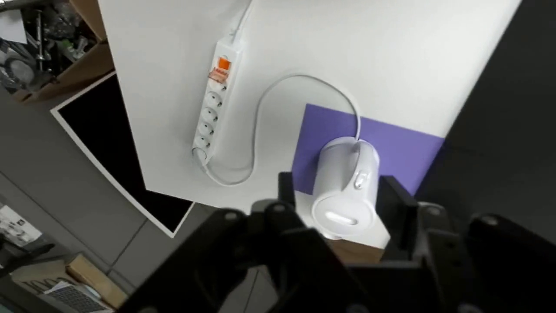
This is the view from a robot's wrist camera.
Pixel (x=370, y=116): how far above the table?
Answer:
It's 0.0cm up.
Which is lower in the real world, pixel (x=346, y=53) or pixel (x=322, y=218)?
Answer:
It's pixel (x=346, y=53).
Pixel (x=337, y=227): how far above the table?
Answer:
It's 17.9cm up.
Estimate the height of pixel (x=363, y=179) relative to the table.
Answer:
Its height is 16.0cm.
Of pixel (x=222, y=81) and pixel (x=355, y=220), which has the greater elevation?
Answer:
It's pixel (x=355, y=220).
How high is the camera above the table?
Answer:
It's 60.6cm up.
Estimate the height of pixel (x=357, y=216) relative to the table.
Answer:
It's 18.1cm up.
